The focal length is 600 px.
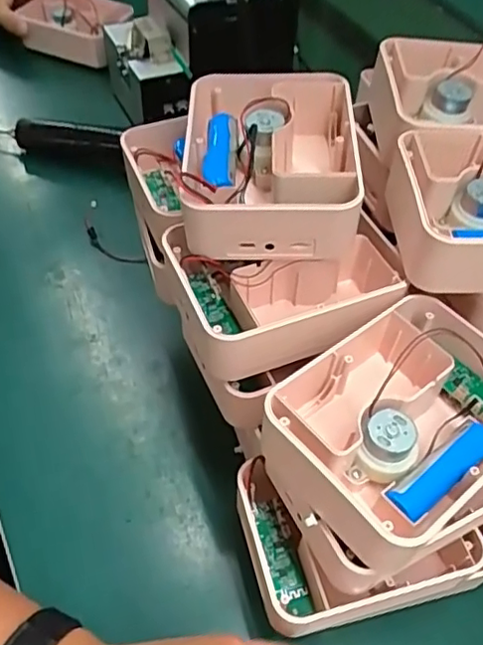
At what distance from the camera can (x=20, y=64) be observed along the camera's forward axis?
2.774 feet

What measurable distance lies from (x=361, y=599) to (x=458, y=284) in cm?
17.7

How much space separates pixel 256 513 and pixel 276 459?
0.066m

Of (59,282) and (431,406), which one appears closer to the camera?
(431,406)

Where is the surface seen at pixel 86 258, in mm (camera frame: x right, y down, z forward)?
(-152, -62, 603)

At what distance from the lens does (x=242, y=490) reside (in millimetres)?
358

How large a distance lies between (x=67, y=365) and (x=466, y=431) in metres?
0.331

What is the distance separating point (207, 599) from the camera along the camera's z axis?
389 millimetres

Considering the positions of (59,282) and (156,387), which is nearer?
(156,387)

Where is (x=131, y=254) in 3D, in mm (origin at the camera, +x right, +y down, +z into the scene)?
(-105, -64, 581)

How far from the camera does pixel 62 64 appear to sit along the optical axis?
2.716ft

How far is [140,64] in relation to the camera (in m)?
0.650

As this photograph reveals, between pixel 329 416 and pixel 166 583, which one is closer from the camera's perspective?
pixel 329 416

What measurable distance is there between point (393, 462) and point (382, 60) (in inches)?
10.77

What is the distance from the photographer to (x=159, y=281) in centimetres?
41.9

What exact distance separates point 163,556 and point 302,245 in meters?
0.232

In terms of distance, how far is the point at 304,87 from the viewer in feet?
1.264

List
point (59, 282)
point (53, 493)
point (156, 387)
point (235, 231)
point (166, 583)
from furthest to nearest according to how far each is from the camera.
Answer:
point (59, 282), point (156, 387), point (53, 493), point (166, 583), point (235, 231)

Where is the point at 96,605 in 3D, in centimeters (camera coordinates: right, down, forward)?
(-9.4, 18.4, 38.3)

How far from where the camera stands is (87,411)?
0.475 meters

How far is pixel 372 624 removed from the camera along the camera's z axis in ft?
1.250

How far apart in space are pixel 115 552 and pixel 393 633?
192 millimetres

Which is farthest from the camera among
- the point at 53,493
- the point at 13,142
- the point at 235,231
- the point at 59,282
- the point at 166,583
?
the point at 13,142
